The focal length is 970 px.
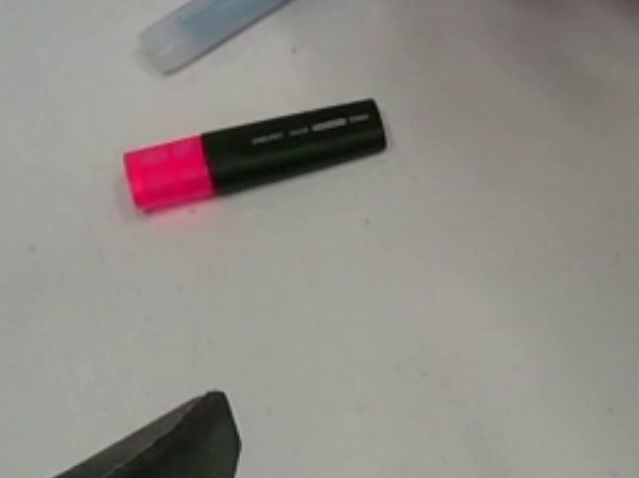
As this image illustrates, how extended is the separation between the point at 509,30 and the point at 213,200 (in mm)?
150

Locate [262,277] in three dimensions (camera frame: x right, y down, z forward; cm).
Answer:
(-2.1, 1.5, 38.9)

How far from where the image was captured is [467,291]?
1.214 ft

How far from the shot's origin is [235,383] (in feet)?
1.209

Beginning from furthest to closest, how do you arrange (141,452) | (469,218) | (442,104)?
(442,104) > (469,218) > (141,452)

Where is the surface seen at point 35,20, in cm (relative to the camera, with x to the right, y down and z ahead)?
(-12.8, -9.9, 47.9)

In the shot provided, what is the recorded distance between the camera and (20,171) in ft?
1.430

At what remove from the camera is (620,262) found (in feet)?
1.197

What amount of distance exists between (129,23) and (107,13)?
0.043 ft

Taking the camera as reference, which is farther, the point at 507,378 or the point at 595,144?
the point at 595,144

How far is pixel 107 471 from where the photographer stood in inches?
4.44

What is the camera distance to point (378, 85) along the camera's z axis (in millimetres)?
428

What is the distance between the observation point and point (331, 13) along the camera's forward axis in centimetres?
45.2

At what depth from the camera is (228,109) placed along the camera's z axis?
43.5 cm

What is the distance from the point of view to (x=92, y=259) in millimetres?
407

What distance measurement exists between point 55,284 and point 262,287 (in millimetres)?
84

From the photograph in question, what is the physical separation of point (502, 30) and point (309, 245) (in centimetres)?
13.4

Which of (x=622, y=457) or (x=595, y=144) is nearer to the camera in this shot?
(x=622, y=457)

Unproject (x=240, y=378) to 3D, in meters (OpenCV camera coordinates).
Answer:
(-0.029, 0.052, 0.369)

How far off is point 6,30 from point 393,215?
0.688 ft

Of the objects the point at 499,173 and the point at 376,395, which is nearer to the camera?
the point at 376,395

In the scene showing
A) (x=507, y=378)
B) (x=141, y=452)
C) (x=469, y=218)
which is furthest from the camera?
(x=469, y=218)

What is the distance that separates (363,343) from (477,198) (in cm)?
7.7
